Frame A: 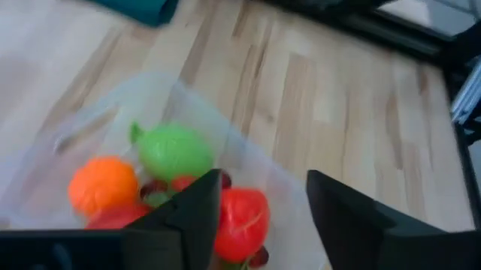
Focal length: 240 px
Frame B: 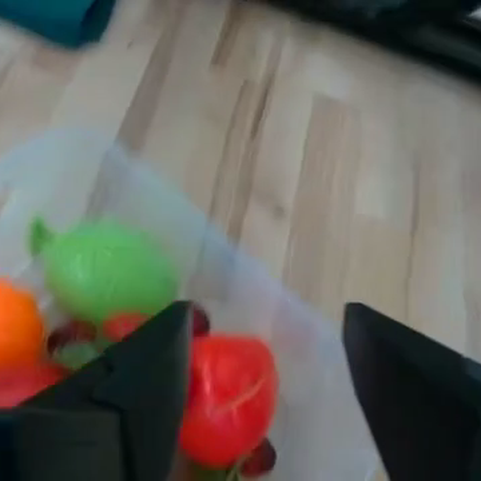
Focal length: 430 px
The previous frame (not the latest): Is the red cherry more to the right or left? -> left
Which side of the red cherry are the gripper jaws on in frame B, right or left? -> right
